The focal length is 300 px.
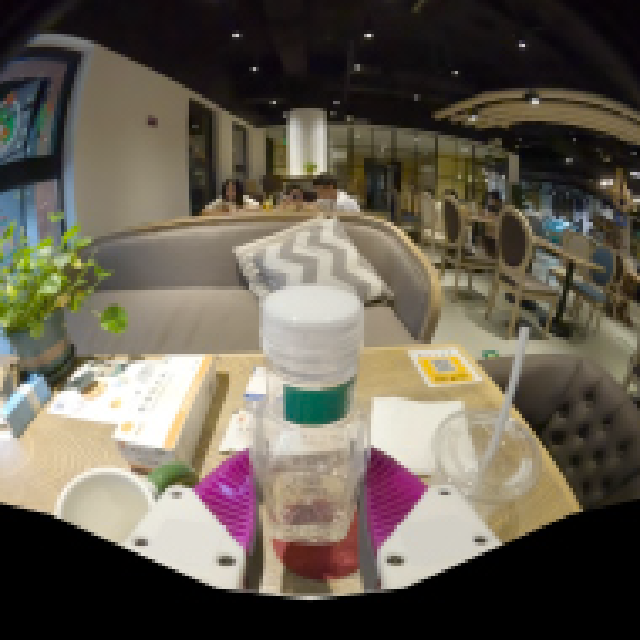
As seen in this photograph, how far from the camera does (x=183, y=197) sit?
2.845 meters

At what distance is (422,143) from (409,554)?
660.6 centimetres

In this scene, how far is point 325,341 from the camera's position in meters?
0.087

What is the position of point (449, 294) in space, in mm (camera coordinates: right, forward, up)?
(1317, 2787, 266)

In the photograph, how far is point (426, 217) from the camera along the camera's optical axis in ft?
11.054

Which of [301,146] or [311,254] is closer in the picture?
[311,254]

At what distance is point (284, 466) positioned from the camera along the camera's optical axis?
9.9 cm

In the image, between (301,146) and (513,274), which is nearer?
(513,274)

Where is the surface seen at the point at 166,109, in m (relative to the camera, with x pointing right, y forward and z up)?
(-1.523, 2.075, 2.176)

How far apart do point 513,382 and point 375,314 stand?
91.6cm

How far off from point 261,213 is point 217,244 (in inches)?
10.55

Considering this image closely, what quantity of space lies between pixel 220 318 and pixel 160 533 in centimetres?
102.3

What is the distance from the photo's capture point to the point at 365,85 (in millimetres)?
3590

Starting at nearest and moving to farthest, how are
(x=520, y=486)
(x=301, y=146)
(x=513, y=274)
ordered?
(x=520, y=486), (x=513, y=274), (x=301, y=146)

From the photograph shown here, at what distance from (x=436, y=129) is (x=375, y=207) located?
220.3 cm

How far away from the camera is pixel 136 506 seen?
149 millimetres

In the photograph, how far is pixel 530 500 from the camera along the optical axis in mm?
201

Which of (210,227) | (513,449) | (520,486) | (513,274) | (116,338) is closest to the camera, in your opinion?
(520,486)

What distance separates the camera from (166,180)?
2.398 m

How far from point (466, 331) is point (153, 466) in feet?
7.453

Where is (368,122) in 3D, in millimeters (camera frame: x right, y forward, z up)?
(972, 4710, 3827)

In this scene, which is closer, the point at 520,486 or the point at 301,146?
the point at 520,486

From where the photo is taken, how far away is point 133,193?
1841 millimetres
